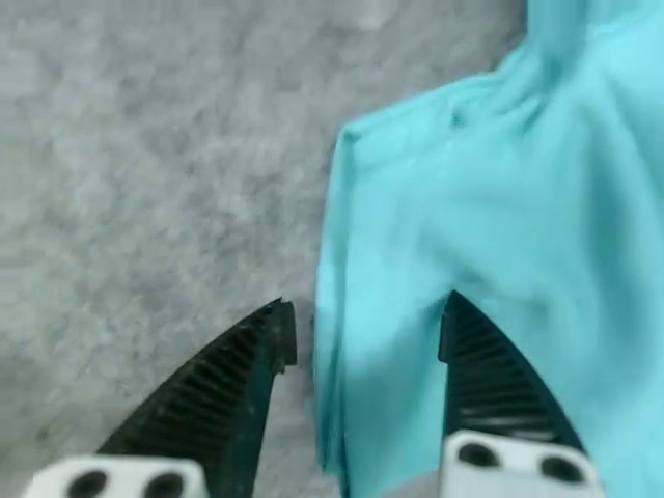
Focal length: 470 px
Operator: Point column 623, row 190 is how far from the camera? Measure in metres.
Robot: 0.115 m
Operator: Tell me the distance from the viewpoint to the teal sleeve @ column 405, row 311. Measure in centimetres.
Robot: 12.8 cm
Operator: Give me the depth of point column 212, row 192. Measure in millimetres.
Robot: 114 mm
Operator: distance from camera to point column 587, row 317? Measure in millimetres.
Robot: 130 mm
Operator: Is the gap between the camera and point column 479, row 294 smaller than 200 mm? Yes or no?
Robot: Yes
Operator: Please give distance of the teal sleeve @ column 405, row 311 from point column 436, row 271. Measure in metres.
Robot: 0.014 m
